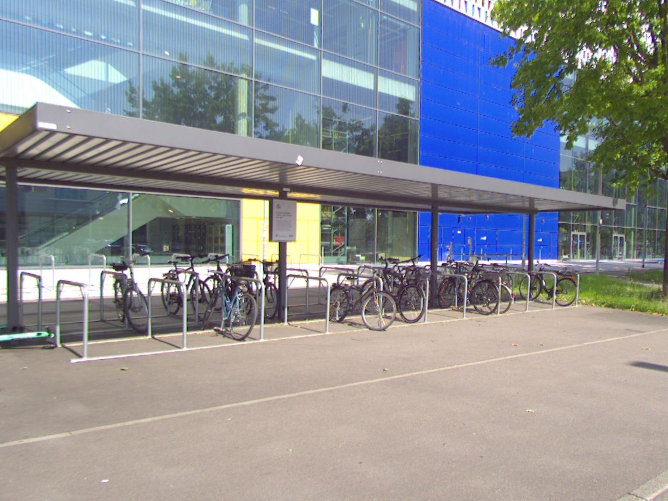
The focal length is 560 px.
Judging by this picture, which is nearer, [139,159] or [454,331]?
[139,159]

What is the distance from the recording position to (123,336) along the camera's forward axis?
8.22 metres

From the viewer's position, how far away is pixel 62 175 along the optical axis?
9457 mm

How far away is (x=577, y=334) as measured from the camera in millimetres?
9555

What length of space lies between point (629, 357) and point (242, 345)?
5.34 metres

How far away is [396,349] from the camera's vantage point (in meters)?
7.58

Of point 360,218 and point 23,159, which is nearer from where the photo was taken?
point 23,159

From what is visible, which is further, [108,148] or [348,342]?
[348,342]

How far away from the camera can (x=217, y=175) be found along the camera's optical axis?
356 inches

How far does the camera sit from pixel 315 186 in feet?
34.2

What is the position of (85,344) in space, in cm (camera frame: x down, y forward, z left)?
(119, 744, 325)

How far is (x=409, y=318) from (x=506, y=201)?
4396 millimetres

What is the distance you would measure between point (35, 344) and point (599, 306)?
41.2 feet

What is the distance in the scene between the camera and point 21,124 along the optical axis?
590cm

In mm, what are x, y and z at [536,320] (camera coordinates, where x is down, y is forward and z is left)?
(1346, 10999, -4018)

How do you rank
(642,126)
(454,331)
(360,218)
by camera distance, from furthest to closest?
(360,218)
(642,126)
(454,331)

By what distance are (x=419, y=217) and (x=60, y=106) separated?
92.6 ft

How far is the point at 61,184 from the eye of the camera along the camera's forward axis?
10154mm

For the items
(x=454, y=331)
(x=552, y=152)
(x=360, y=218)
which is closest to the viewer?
(x=454, y=331)

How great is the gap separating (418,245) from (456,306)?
2019 cm

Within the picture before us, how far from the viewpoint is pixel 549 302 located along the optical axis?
14440 millimetres

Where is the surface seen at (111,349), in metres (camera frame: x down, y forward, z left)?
(1.20, 7.14, 2.81)

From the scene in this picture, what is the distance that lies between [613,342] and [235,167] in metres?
6.46
